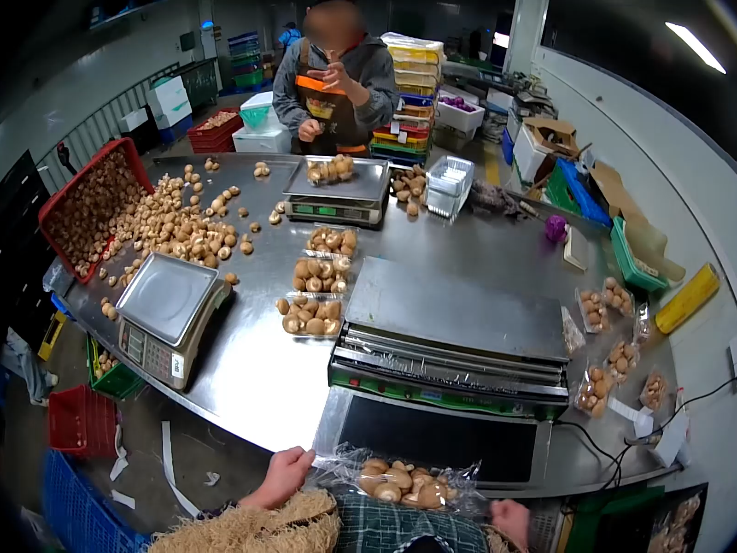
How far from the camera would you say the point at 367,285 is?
0.599 metres

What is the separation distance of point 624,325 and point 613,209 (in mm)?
562

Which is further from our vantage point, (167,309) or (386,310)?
(167,309)

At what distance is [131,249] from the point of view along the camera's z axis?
34.78 inches

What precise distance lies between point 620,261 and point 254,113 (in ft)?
8.545

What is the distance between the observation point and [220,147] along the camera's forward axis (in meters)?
2.187

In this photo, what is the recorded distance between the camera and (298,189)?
916mm

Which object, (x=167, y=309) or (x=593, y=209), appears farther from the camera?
(x=593, y=209)

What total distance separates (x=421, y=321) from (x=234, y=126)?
2.565m

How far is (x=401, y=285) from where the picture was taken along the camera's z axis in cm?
60.3

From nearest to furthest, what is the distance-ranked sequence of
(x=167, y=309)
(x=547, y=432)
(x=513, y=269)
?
(x=547, y=432) < (x=167, y=309) < (x=513, y=269)

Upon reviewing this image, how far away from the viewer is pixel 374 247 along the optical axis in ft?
3.018

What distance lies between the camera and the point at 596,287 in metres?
0.767

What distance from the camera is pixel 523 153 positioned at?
1.894 m

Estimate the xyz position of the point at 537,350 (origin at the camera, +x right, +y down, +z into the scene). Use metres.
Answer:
(0.352, 0.154, 0.501)

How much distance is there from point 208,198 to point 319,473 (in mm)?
1225

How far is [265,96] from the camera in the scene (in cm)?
198.1

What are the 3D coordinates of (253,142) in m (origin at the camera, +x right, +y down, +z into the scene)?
(-1.016, -1.172, 2.138)

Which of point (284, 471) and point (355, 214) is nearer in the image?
point (284, 471)

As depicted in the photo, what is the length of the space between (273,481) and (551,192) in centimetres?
176.7

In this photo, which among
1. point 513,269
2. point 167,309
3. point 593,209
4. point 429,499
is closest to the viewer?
point 429,499

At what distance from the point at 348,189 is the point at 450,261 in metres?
0.402

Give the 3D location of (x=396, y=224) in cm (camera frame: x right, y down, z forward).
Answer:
(9.7, -18.1, 96.2)
